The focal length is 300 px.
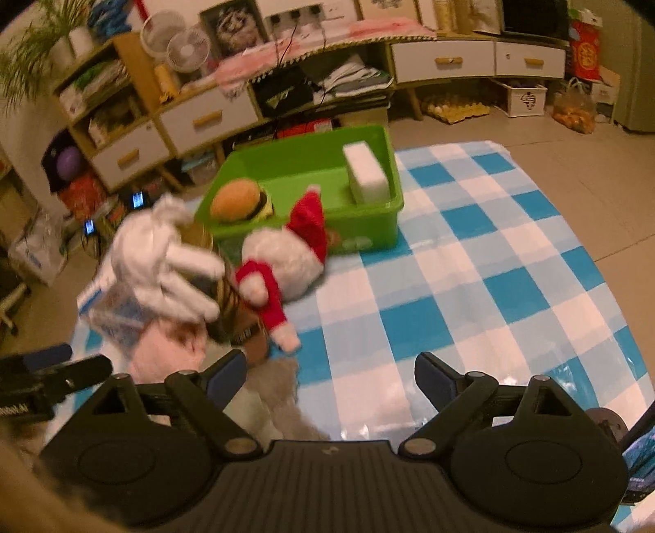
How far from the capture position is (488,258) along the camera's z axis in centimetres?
29.0

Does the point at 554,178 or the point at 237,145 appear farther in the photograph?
the point at 237,145

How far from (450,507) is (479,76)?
141.9cm

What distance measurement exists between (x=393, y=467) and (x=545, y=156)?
1.263m

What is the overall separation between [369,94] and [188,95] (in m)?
0.690

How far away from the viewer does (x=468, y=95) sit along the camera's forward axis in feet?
3.865

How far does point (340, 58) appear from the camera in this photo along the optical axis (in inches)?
38.16

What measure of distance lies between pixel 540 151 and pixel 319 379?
1192 mm

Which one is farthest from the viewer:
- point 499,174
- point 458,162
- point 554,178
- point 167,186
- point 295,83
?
point 167,186

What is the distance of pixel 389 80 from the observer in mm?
952

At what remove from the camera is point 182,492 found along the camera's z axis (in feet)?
0.121

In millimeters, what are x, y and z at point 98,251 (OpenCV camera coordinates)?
(-1091, -155, 1128)

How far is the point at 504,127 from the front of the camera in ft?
3.355

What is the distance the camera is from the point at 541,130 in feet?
3.209

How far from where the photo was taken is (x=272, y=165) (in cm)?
46.0

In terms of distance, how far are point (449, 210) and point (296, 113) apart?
95.1 cm

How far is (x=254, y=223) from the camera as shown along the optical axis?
0.993ft

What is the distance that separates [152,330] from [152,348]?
1.9 centimetres

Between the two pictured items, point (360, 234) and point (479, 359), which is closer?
point (479, 359)

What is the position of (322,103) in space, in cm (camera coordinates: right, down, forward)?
(-2.8, -68.1, 100.7)

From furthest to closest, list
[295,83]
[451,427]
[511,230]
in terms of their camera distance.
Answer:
[295,83] → [511,230] → [451,427]

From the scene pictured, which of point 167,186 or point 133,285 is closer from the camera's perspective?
point 133,285

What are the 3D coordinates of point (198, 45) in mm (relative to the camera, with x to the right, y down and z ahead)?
(-501, -915, 816)
